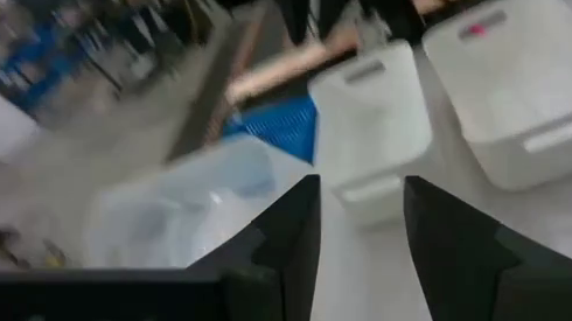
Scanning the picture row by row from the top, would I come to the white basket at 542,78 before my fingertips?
yes
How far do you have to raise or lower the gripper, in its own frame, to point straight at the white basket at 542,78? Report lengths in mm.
down: 37 millimeters
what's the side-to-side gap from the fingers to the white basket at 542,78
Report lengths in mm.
right: 222 millimeters
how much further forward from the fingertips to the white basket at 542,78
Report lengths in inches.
about 12.1 inches
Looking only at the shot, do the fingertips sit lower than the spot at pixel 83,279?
no
